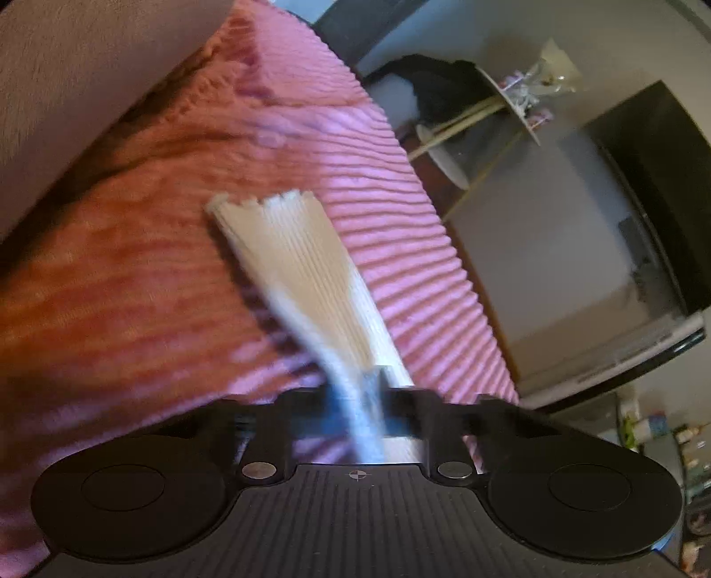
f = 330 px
Which one is closer up, the spot at pixel (180,125) or the spot at pixel (520,382)?
spot at pixel (180,125)

Need depth of the spot at pixel (334,263) from the camera. Use centimeters.
18.5

Please compute the straight-line distance between the spot at pixel (354,19) and the spot at pixel (180,125). Use centimeters.
254.4

Find the distance between the spot at pixel (574,243) and the spot at pixel (123,414). Use centimeters.
159.7

From where the camera stands, is the spot at pixel (123,414) or the spot at pixel (574,243) closer?
spot at pixel (123,414)

Report the depth value at the spot at pixel (240,179). Use centimeters.
17.1

what is distance of the spot at pixel (354,19) to the camera
Use centimeters.
181.1

